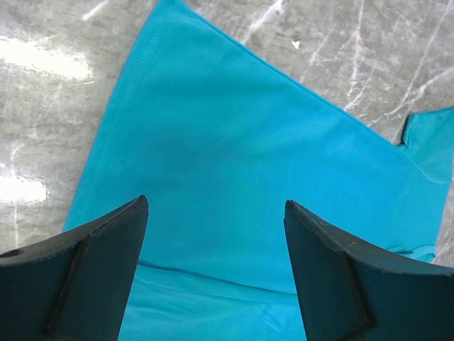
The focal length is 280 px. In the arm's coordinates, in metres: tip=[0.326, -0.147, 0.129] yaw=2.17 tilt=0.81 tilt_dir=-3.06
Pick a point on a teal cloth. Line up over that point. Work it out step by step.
Teal cloth: at (208, 131)
Going straight down, the gripper lands at: (160, 168)
Error right in the picture ≈ 0.046 m
Error up in the picture ≈ 0.032 m
Picture right, in the arm's axes = (cos(yaw), sin(yaw)) = (cos(2.17), sin(2.17)) = (-0.564, 0.826)
Picture up, in the arm's axes = (-sin(yaw), cos(yaw)) = (-0.826, -0.564)
Move = error right × picture right + error up × picture up = 0.046 × (-0.564, 0.826) + 0.032 × (-0.826, -0.564) = (-0.052, 0.020) m
New position = tip + move = (0.326, -0.147) + (-0.052, 0.020) = (0.274, -0.127) m
Length of the move = √((-0.052)² + 0.020²) = 0.056 m
Lined up already (within 0.02 m)? 0.056 ≥ 0.02, so no
